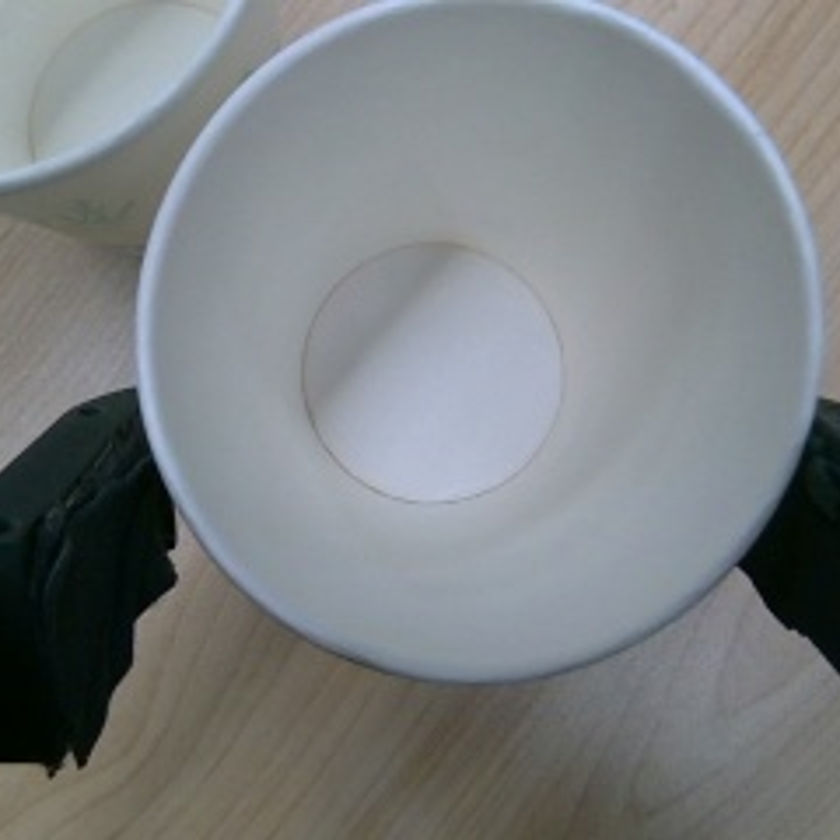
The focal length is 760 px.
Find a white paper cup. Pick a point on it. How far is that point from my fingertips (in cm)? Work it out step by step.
Where the fingertips would meet: pixel (445, 433), depth: about 11.2 cm
White paper cup: pixel (477, 320), depth: about 14.3 cm
Ahead = object depth - fingertip depth = 14.3 - 11.2 = 3.1 cm
Right of the fingertips: about 0.9 cm
Down from the fingertips: about -2.1 cm
Total distance = sqrt(ahead^2 + right^2 + down^2) = sqrt(3.1^2 + 0.9^2 + (-2.1)^2) = 3.9 cm
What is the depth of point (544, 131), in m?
0.09
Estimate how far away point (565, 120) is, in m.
0.09
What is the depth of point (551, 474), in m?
0.12
